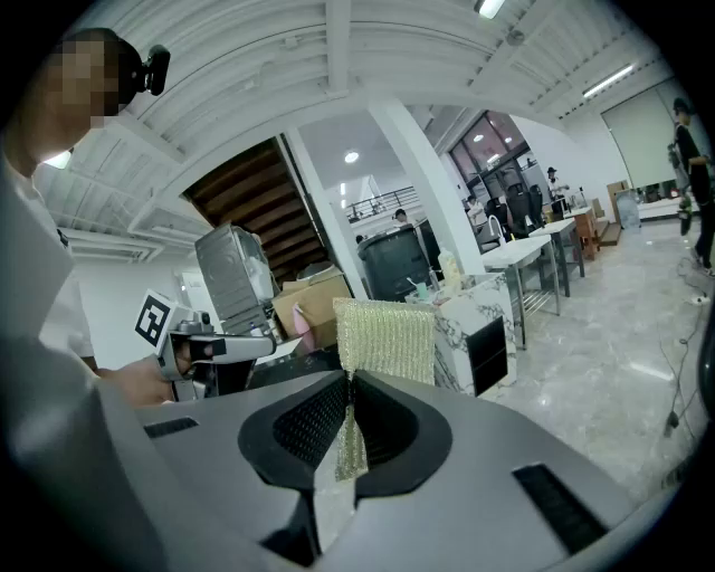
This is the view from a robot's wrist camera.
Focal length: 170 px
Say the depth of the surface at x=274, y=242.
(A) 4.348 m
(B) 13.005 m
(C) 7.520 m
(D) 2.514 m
(D)
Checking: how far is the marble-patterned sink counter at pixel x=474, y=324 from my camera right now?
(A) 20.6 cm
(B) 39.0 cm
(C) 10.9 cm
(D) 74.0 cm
(D)
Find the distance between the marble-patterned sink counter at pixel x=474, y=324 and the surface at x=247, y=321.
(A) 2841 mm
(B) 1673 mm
(B)
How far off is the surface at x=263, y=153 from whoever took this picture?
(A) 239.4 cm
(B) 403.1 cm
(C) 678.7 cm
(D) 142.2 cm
(D)
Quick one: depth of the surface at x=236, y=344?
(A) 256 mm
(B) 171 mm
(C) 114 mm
(B)
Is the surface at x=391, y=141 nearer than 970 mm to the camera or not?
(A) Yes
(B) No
(B)
